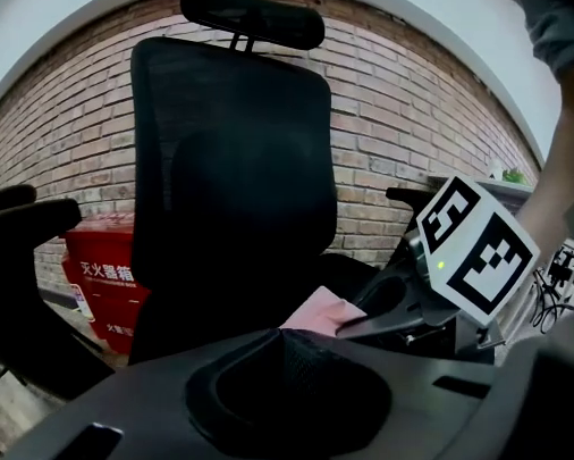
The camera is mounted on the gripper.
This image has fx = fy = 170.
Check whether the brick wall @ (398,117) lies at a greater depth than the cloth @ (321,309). Yes
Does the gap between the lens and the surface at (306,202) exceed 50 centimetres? No
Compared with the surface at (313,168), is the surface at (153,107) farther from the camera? No
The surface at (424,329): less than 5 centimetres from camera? No
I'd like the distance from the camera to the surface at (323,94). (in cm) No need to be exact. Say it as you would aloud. Forty-five centimetres
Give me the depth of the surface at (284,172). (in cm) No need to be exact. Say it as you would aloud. Thirty-eight centimetres
